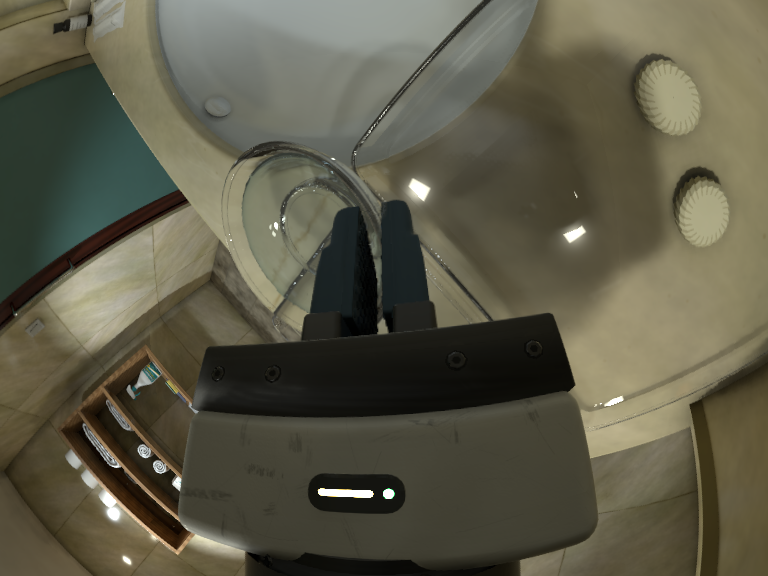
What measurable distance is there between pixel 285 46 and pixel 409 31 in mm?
148

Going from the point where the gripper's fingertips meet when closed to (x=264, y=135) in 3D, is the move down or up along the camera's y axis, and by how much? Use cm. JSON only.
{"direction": "up", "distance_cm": 13.3}

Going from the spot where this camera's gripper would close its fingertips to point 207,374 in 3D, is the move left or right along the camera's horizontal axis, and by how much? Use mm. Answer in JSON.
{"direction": "left", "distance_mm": 46}

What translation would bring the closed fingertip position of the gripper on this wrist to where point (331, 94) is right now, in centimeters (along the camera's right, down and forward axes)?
(-5.1, -17.4, 12.8)

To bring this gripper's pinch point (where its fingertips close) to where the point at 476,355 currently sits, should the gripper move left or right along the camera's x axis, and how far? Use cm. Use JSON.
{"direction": "right", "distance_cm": 2.2}

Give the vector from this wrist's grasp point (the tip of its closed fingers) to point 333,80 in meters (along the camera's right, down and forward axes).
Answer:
(-0.050, -0.191, 0.125)

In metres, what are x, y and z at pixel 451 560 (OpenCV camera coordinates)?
(0.012, 0.048, 0.037)

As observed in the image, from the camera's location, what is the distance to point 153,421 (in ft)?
4.71

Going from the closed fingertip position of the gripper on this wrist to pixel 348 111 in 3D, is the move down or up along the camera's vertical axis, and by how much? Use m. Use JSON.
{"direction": "up", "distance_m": 0.146}

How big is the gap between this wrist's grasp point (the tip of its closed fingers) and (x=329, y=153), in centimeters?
15.4

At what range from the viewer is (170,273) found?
150.0cm

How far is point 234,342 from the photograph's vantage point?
2.07 metres

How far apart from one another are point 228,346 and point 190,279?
2.19 m

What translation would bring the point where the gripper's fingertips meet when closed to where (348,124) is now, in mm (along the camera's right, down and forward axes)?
(-31, -129, 119)

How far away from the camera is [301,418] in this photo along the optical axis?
2.38 inches

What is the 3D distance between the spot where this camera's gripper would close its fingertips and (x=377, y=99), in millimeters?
188

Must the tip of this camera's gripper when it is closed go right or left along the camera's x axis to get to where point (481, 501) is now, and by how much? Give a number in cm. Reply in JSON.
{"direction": "right", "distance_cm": 2.0}

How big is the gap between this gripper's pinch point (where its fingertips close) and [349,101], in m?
0.20

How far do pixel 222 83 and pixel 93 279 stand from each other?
1234mm

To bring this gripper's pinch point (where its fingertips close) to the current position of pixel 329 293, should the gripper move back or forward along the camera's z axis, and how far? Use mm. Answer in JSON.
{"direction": "back", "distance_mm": 41}
